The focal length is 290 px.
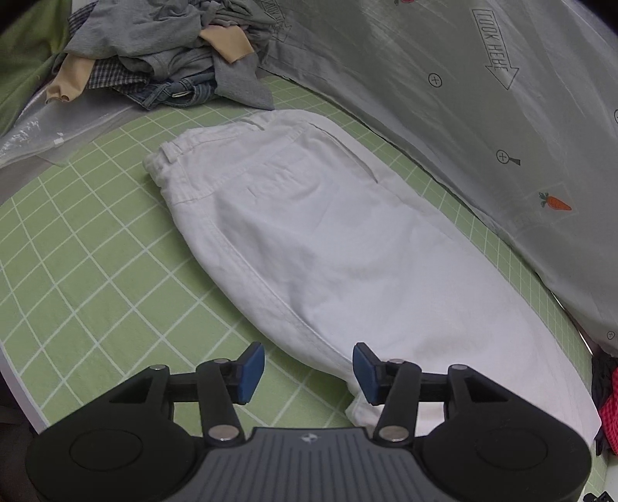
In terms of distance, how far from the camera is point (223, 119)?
366 mm

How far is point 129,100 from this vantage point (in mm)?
322

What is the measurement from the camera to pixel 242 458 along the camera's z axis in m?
0.05

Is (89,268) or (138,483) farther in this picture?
(89,268)

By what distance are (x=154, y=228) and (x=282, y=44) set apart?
54.1 centimetres

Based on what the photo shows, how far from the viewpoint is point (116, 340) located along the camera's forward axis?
19.1 cm

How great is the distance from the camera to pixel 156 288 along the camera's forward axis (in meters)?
0.22

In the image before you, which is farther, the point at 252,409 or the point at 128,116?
the point at 128,116

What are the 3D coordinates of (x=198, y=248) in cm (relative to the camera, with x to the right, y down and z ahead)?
(-8.7, -2.7, 21.9)

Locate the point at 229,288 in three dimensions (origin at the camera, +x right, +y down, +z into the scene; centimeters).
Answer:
(-5.9, 0.5, 21.4)

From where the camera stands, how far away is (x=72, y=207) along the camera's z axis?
0.22 metres

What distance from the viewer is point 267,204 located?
0.26 metres

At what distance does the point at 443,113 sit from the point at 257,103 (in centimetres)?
33.1

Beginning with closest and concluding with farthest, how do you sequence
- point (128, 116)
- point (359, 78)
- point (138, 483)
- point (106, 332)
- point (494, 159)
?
point (138, 483) < point (106, 332) < point (128, 116) < point (494, 159) < point (359, 78)

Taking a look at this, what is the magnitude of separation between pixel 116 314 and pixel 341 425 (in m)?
0.21

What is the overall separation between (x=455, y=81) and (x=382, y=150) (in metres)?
0.20

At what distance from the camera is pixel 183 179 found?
0.23 metres

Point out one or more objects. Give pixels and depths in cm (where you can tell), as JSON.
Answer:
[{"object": "green grid mat", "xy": [89, 247], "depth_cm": 21.4}, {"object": "grey printed sheet", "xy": [483, 116], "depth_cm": 37.1}, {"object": "clear plastic bag", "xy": [50, 131]}]
